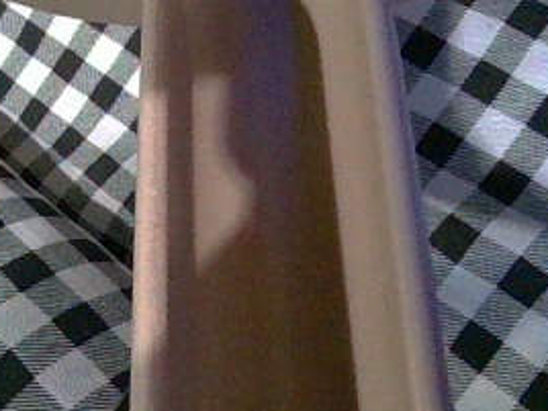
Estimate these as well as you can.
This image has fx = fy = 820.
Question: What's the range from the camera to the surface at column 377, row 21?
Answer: About 92 mm.

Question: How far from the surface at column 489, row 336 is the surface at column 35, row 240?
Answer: About 114 mm.

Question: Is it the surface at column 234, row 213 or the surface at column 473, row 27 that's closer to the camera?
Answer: The surface at column 234, row 213.

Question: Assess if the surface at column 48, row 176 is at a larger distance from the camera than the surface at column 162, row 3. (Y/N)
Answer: Y.

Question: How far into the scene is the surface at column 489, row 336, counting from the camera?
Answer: About 207 mm.

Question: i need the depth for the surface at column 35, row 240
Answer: About 197 mm.

